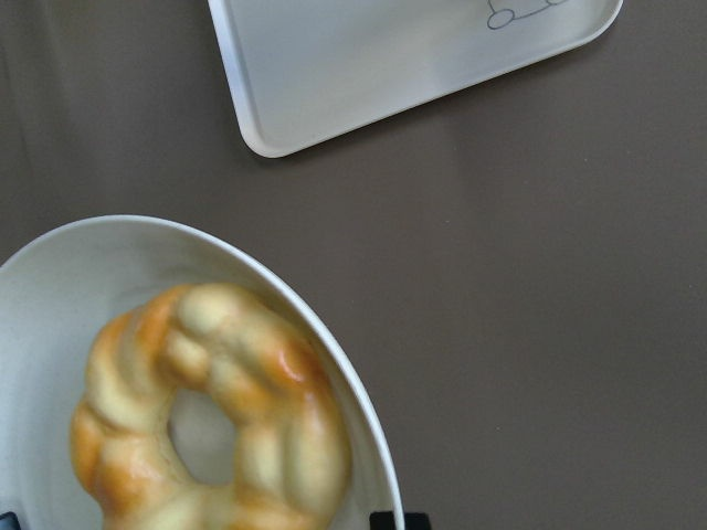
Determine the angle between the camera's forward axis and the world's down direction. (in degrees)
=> 22
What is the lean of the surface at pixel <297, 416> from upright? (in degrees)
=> 79
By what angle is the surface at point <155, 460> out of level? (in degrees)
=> 71
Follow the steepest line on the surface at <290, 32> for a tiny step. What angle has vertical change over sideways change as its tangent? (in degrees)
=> 0
